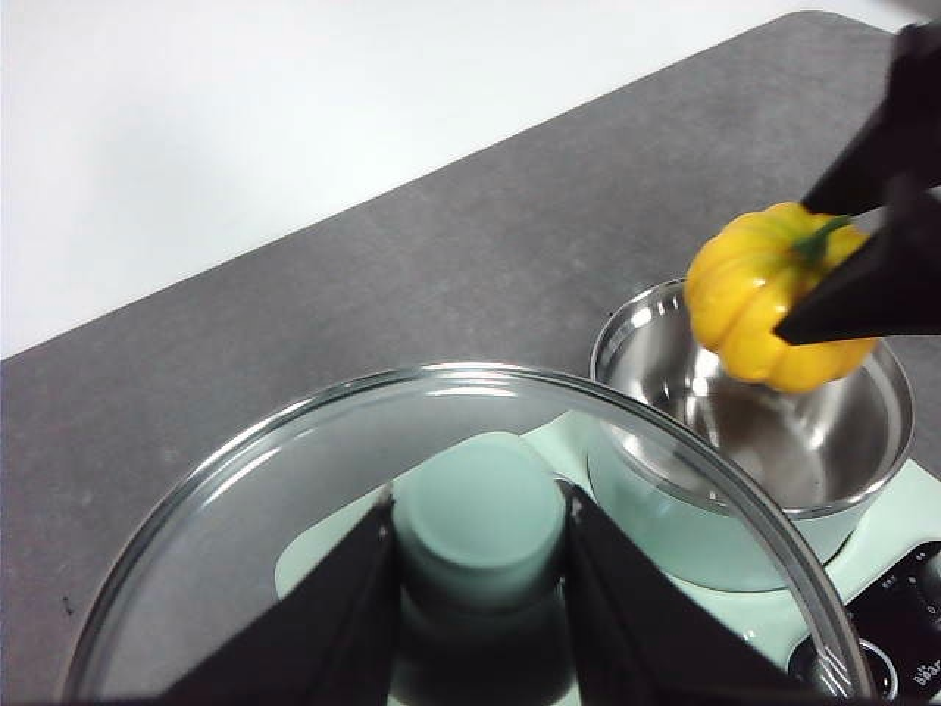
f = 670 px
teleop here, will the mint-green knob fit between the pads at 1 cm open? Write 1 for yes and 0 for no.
0
